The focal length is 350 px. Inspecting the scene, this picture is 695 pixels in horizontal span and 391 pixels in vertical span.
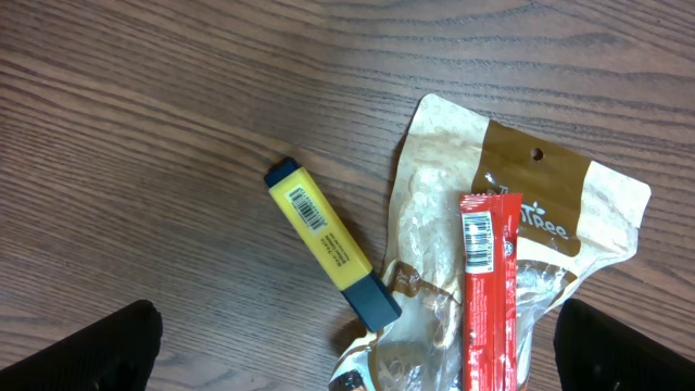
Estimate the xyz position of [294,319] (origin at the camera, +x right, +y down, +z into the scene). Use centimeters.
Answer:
(-3.6, 8.3, 23.8)

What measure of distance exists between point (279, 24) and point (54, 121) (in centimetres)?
14.6

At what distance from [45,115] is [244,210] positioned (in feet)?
0.424

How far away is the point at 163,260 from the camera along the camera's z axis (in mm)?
228

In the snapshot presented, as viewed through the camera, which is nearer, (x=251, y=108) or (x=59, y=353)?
(x=59, y=353)

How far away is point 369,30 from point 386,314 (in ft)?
0.549

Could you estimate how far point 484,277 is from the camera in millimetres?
189

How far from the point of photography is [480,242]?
18.6 cm

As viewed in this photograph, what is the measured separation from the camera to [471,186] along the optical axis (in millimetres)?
198

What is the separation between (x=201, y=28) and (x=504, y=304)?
0.752ft

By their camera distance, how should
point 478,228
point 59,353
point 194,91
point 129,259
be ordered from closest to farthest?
point 59,353 → point 478,228 → point 194,91 → point 129,259

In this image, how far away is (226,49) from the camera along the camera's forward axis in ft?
0.664

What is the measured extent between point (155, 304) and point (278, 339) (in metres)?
0.085

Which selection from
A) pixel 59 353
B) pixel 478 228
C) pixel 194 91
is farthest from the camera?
pixel 194 91

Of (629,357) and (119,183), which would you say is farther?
(119,183)

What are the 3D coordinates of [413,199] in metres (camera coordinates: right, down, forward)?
(0.037, 0.001, 0.201)

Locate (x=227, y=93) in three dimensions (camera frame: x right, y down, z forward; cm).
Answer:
(-7.1, -6.1, 20.7)

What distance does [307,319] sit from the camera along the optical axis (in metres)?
0.238

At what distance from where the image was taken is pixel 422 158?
20.0cm

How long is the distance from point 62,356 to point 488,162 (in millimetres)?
199

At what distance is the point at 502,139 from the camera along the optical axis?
0.211m

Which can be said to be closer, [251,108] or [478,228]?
[478,228]

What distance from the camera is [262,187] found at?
219mm
